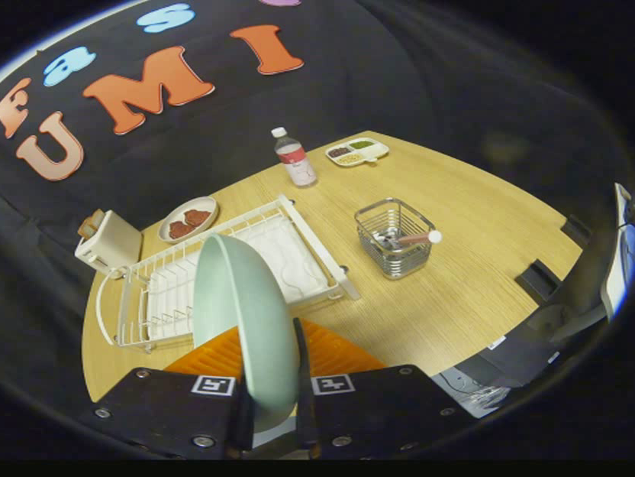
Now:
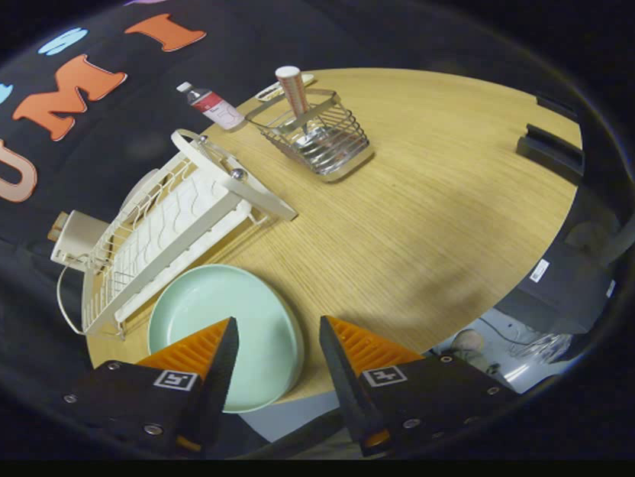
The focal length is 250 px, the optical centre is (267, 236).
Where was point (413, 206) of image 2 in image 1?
[438, 309]
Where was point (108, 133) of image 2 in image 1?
[173, 143]
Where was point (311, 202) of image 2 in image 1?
[372, 289]
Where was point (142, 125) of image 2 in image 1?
[207, 145]
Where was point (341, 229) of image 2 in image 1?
[390, 314]
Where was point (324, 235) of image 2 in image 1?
[378, 316]
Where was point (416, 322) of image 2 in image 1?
hidden
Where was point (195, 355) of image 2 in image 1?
on the gripper
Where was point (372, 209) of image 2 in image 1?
[412, 304]
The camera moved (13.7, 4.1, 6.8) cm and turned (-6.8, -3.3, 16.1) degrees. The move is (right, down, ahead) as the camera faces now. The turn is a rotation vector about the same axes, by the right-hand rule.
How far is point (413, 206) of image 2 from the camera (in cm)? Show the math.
Same point in image 1: (438, 309)
Lens distortion: too large to triangulate
Depth ≈ 19.4 cm
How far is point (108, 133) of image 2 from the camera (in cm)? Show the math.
Same point in image 1: (173, 143)
Lens distortion: too large to triangulate
Depth ≈ 56.3 cm
